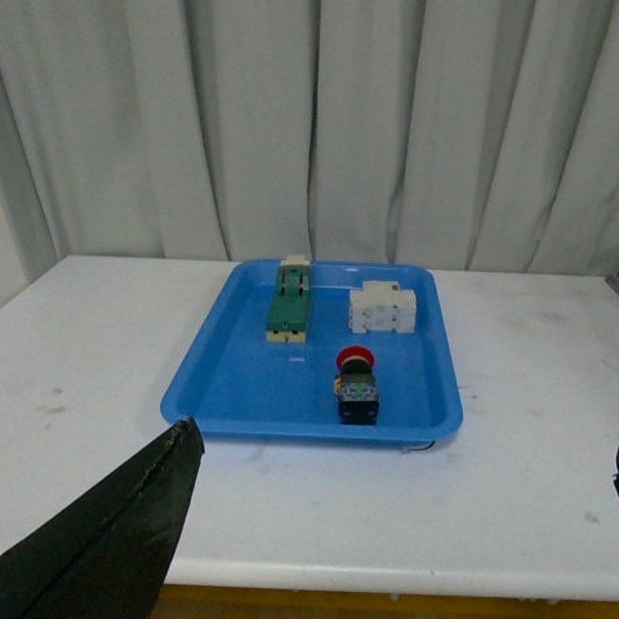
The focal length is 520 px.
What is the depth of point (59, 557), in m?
0.064
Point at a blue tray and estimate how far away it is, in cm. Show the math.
Pixel: (226, 388)
Edge pixels: (192, 343), (451, 359)
Size in pixels = √((451 − 192)² + (359 − 343)²) = 259 px
Actual size ≈ 26.1 cm
Depth = focal length × actual size / size in pixels = 520 × 26.1 / 259 = 52.4 cm
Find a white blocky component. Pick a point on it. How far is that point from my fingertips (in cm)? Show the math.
Where the fingertips would meet: at (399, 425), depth ≈ 10.2 cm
White blocky component: at (381, 307), depth ≈ 59.2 cm
Ahead = object depth − fingertip depth = 59.2 − 10.2 = 49.0 cm
Right of the fingertips ≈ 2.2 cm
Down from the fingertips ≈ -3.2 cm
Distance = √(ahead² + right² + down²) = √(49.0² + 2.2² + (-3.2)²) = 49.2 cm
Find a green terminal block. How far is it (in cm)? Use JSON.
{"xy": [290, 299], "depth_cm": 60.4}
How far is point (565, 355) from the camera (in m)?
0.584
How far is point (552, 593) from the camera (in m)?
0.354
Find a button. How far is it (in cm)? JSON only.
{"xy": [356, 382], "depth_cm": 47.2}
